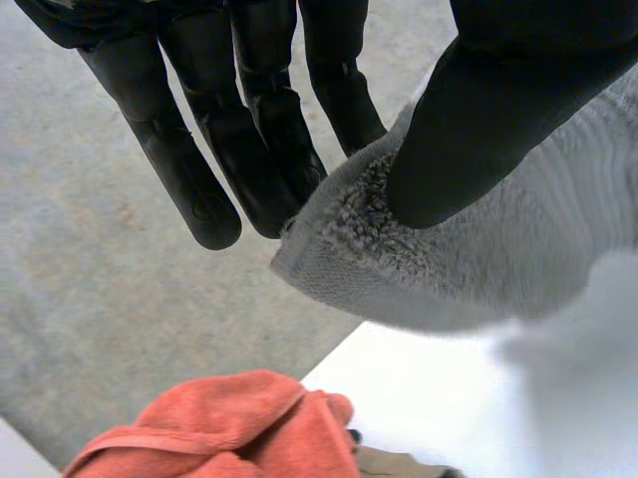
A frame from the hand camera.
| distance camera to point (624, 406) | 11.4 inches |
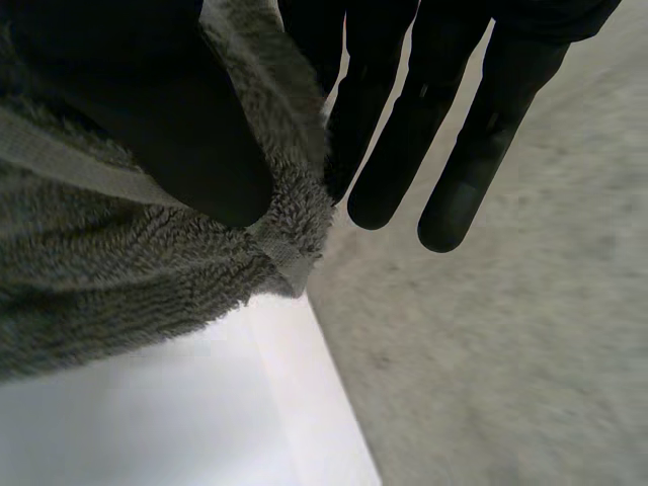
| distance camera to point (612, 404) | 17.5 inches |
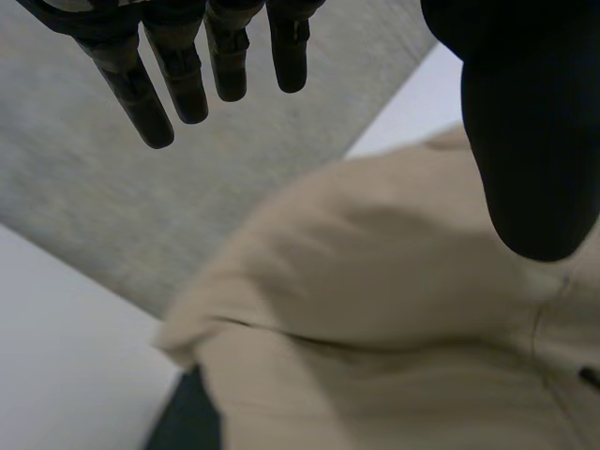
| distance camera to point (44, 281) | 17.1 inches |
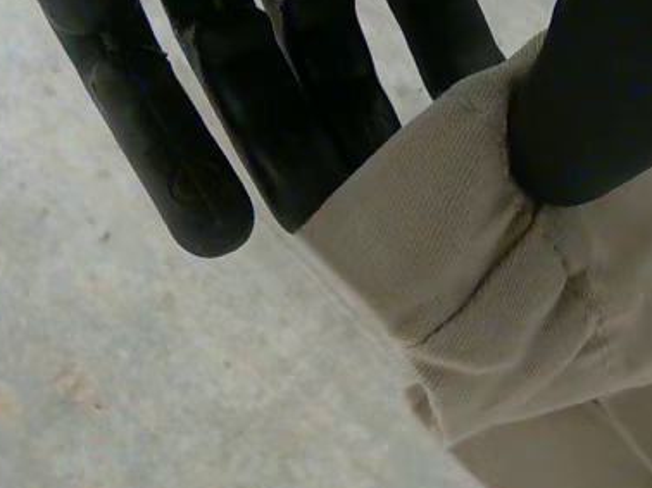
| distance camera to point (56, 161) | 26.6 inches |
